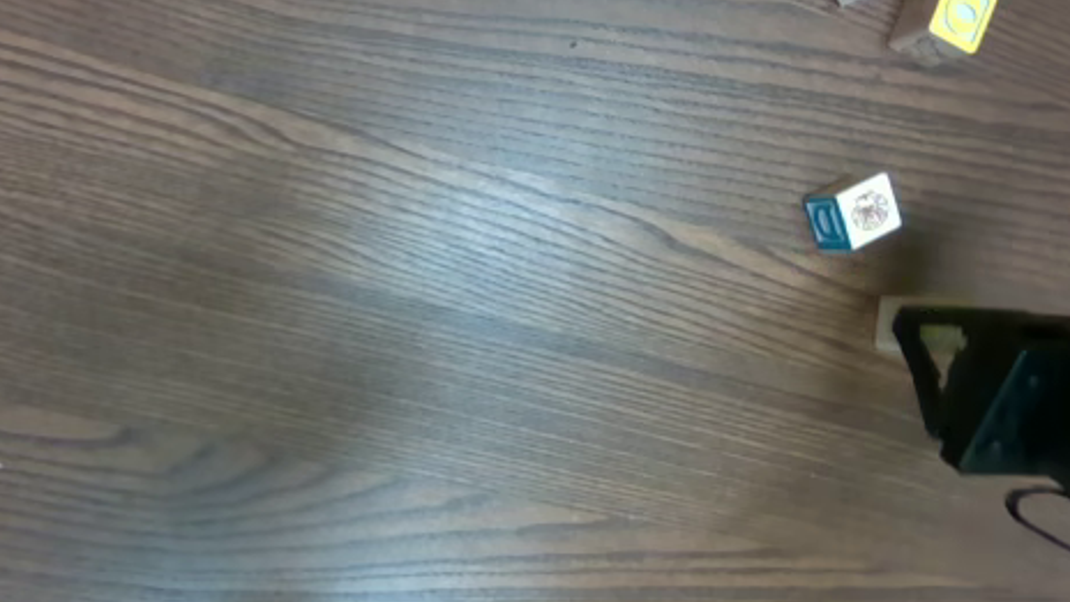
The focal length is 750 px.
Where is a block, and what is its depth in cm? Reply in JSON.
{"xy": [852, 211], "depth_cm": 37.5}
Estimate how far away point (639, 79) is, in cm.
37.3
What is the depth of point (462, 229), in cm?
37.1
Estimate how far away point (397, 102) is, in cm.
35.4
